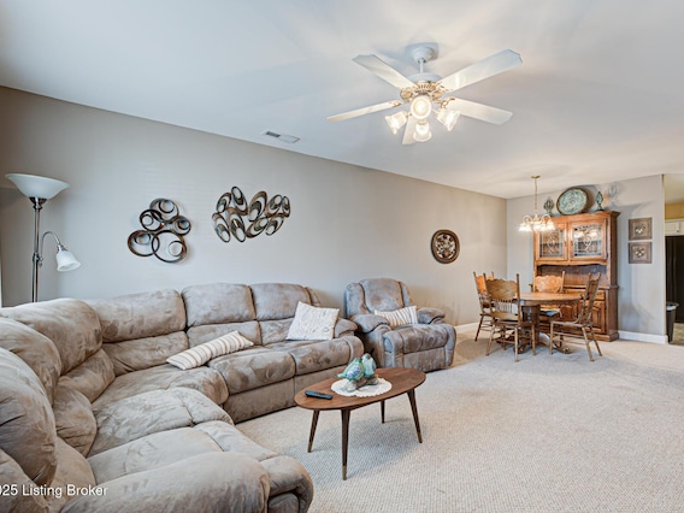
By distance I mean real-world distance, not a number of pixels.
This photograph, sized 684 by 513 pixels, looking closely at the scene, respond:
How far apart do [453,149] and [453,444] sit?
10.1 feet

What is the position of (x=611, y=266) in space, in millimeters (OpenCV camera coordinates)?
(4165, 157, 5365)

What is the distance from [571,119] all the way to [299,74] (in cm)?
246

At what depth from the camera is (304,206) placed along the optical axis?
4.36 m

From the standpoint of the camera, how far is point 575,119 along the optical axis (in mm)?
3154

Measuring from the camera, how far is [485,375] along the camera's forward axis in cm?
382

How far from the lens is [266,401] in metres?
2.91

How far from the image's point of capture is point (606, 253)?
17.6 ft

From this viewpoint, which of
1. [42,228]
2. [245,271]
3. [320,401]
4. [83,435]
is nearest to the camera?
[83,435]

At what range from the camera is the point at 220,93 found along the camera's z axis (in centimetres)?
285

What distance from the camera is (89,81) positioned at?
271cm

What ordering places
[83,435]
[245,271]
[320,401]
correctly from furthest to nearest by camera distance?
[245,271], [320,401], [83,435]

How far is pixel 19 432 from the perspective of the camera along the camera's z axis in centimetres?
88

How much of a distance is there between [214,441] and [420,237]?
14.7 ft

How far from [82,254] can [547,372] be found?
15.3 ft

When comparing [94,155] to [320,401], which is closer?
[320,401]

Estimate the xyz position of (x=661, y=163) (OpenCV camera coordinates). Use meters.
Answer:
(4.12, -1.20, 4.43)

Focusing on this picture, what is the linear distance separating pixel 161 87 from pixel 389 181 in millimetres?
3167

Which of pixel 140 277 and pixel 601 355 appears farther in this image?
pixel 601 355

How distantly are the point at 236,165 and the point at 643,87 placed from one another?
3612 mm

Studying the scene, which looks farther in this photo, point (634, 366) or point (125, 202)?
point (634, 366)

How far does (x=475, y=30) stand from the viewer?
1970mm

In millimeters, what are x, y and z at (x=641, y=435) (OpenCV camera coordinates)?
(2097, 1251, 2420)
